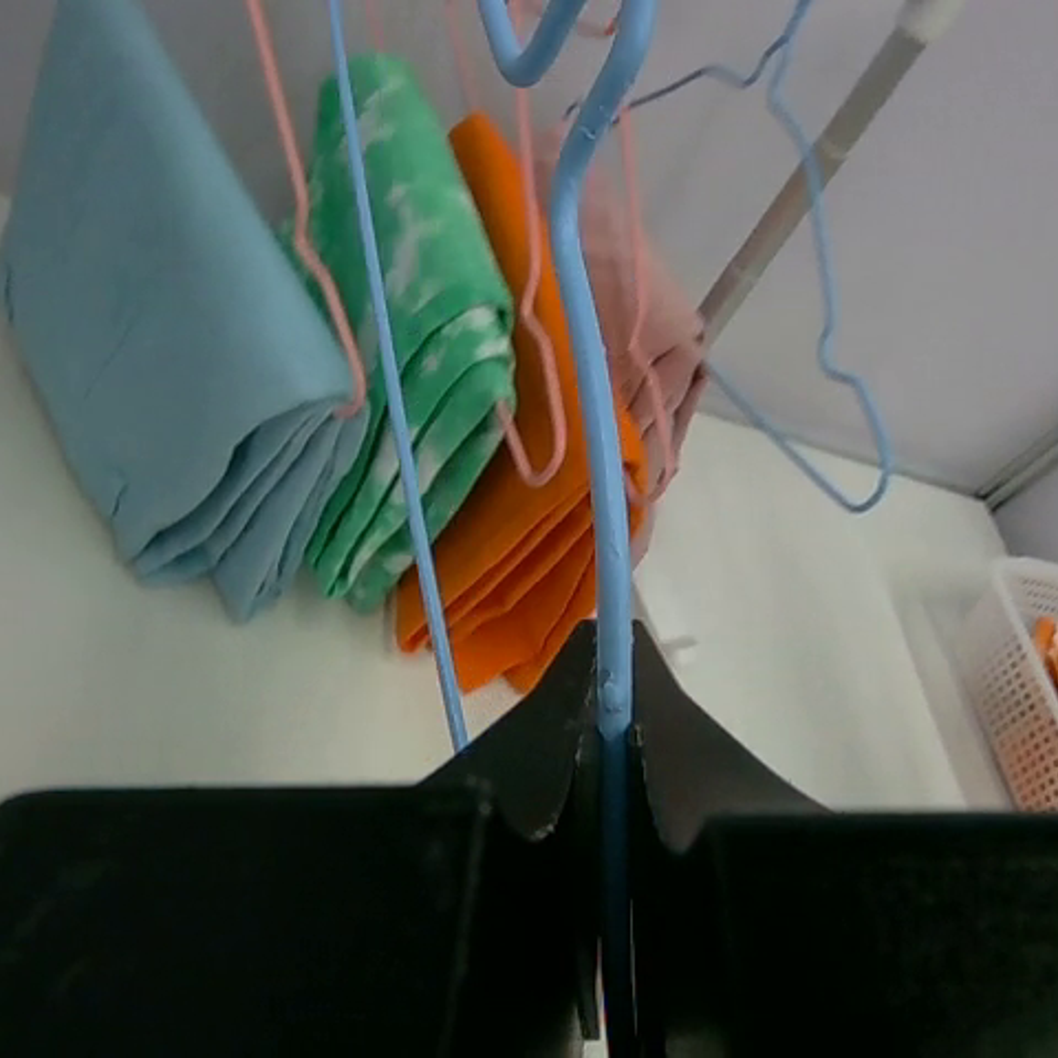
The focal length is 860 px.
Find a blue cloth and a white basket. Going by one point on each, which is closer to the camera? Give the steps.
Blue cloth: pixel (190, 373), depth ~ 40.8 cm
White basket: pixel (1032, 737), depth ~ 75.8 cm
Compare the depths: 40.8 < 75.8
Answer: blue cloth
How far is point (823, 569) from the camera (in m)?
0.86
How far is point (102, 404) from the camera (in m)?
0.49
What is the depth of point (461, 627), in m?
0.57
